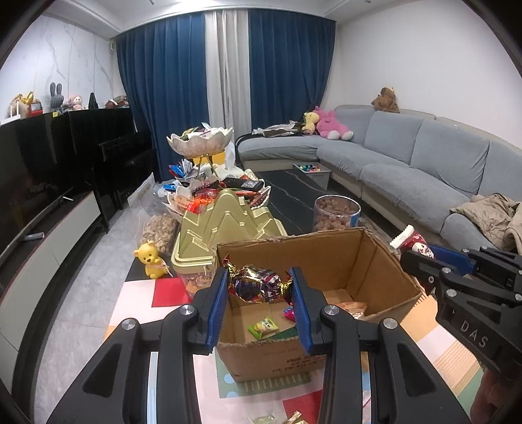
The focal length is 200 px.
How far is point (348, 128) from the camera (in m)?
2.05
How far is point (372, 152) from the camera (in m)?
1.55
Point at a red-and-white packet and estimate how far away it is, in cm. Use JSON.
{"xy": [410, 239], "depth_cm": 13.0}
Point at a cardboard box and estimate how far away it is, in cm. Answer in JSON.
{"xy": [348, 264], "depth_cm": 31.7}
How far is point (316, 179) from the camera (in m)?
1.67
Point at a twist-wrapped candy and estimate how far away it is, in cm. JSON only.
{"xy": [256, 284], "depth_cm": 10.6}
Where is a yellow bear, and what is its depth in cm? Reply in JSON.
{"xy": [156, 268], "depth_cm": 40.7}
